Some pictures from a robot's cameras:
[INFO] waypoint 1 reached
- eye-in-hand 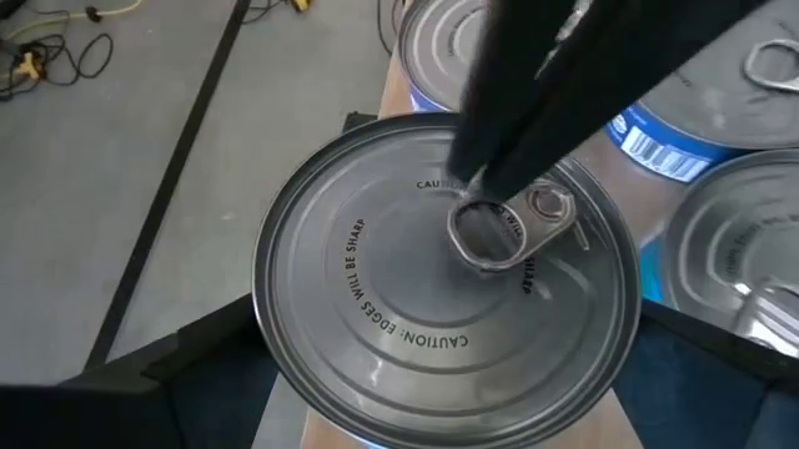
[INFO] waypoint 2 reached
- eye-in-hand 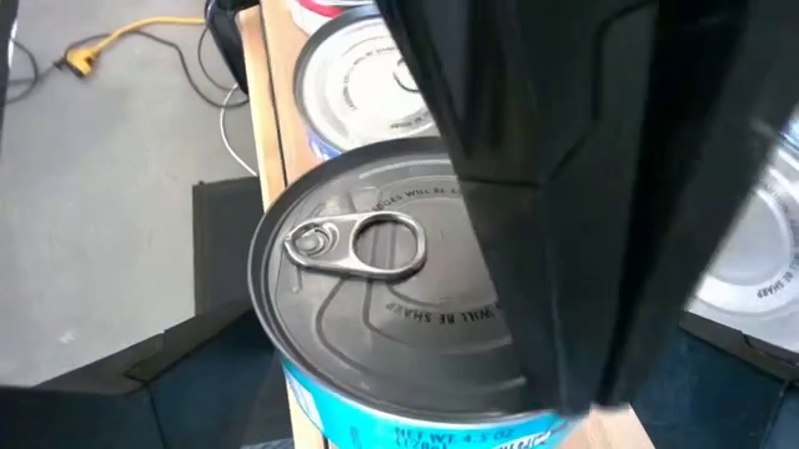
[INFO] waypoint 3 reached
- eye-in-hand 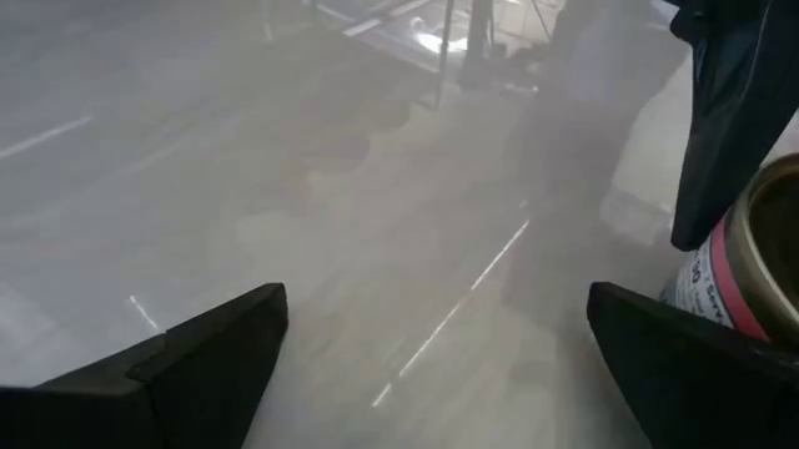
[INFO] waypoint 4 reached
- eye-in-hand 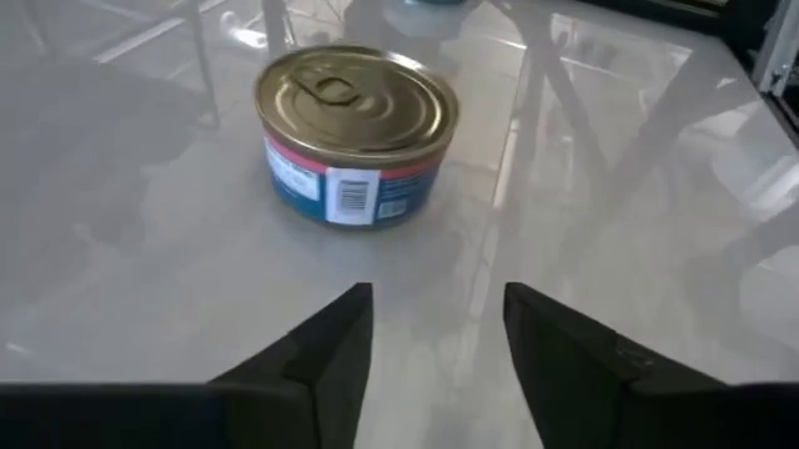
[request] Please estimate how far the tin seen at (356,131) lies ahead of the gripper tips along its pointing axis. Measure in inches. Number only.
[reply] 2.4
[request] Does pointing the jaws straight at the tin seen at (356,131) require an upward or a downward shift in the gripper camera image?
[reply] up
